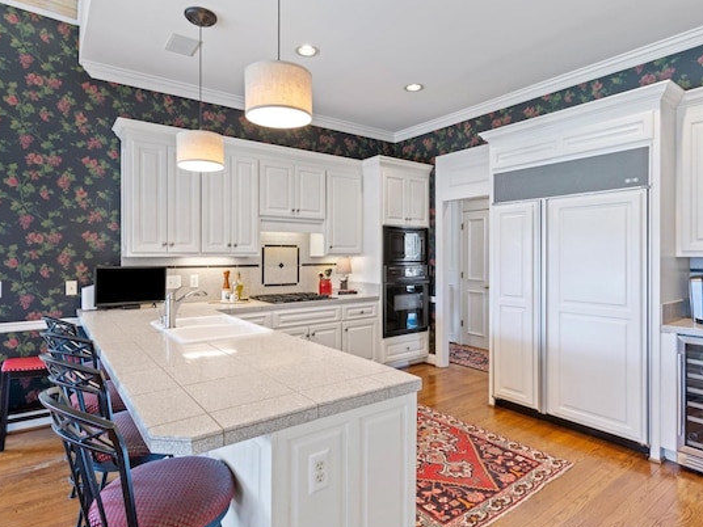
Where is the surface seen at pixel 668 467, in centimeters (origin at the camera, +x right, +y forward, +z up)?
(208, 280, -134)

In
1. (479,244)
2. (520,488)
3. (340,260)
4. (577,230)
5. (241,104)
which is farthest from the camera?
(479,244)

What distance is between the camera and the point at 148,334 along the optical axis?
2435 mm

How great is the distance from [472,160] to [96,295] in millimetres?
3869

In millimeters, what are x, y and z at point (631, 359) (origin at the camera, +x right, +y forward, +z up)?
(1964, 2982, -674)

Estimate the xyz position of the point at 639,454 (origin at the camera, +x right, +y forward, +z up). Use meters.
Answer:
(2.00, 2.96, -1.32)

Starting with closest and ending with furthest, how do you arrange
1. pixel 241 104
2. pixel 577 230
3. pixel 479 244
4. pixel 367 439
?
pixel 367 439 < pixel 577 230 < pixel 241 104 < pixel 479 244

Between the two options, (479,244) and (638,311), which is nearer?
(638,311)

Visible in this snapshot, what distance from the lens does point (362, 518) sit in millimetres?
1472

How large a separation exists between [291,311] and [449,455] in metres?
1.92

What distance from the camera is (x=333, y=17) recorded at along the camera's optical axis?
2.85m

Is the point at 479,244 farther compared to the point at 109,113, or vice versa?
the point at 479,244

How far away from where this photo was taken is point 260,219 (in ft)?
13.9

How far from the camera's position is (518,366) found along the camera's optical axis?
369 centimetres

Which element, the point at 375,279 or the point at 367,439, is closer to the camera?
the point at 367,439

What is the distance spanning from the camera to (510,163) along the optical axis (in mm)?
3680

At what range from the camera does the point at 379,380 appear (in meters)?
1.57

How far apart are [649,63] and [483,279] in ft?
11.6

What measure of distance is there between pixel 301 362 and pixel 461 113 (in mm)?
3891

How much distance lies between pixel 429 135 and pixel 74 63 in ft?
12.1

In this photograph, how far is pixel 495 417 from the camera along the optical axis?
12.0 feet

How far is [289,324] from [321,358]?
2.26m

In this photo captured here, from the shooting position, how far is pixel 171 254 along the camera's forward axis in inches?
146
